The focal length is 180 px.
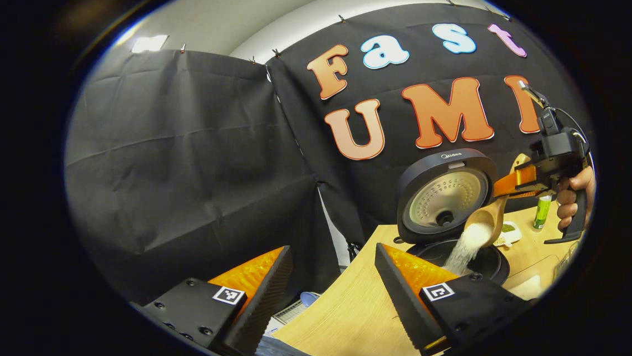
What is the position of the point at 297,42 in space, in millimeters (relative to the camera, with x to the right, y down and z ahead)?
(-150, -1065, 888)

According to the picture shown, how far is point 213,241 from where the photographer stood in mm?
530

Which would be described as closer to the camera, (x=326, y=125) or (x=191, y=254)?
(x=191, y=254)

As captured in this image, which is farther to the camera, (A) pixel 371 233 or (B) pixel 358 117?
(A) pixel 371 233

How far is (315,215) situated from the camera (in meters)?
1.10

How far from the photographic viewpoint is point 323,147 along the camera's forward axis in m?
1.04

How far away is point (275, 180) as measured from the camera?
2.883 feet

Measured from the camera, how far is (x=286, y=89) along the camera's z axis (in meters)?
1.02

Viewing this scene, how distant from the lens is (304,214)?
101.2 centimetres

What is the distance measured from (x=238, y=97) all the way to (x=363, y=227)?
46.03 inches

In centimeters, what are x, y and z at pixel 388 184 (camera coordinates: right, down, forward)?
(36.1, 4.0, 83.4)

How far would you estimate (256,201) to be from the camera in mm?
743

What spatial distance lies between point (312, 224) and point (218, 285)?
102.7 centimetres

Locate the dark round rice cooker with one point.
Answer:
[461,259]

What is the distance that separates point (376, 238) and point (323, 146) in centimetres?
64.7

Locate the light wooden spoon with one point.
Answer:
[488,219]

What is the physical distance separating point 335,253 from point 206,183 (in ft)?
3.59

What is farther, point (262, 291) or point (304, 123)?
point (304, 123)

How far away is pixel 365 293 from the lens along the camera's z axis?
42.0 cm
